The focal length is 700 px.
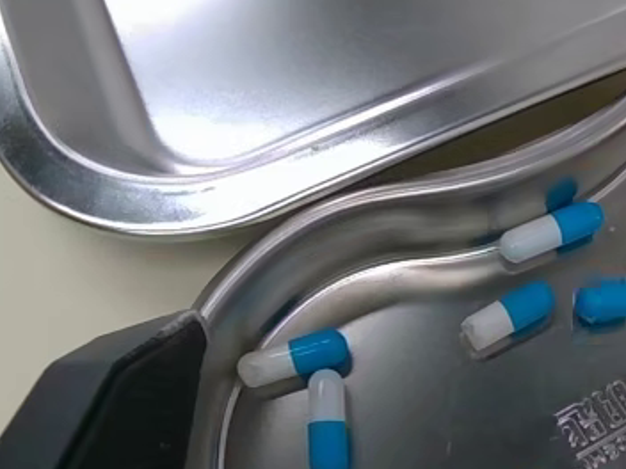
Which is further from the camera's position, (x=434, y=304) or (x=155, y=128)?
(x=155, y=128)

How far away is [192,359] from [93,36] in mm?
123

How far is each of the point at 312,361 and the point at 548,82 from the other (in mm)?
73

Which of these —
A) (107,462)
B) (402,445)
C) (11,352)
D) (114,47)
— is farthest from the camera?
(114,47)

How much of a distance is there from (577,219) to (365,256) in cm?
4.5

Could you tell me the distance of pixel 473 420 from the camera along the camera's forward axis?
0.13m

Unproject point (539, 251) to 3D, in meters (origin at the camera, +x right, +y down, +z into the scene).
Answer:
(0.047, 0.003, 0.141)

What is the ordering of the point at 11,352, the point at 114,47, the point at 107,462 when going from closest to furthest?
the point at 107,462 → the point at 11,352 → the point at 114,47

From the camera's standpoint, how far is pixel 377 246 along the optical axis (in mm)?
141

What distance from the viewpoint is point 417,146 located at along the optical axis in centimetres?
13.6

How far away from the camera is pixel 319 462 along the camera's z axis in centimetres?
12.7

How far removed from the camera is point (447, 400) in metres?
0.13

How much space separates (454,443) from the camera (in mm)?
131

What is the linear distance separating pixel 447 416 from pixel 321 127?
7.8cm

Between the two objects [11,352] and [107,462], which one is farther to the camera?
[11,352]

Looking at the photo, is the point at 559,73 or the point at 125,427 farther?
the point at 559,73

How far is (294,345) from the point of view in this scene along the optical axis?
140 mm

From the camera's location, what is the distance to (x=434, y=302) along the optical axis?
0.470 feet

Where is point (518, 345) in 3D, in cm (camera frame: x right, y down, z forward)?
(4.2, 2.3, 13.7)

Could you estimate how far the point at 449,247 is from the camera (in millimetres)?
145

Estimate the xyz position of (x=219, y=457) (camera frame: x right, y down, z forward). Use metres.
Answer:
(-0.017, 0.042, 0.130)

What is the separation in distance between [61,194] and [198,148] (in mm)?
39

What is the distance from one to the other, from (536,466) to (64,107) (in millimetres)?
128
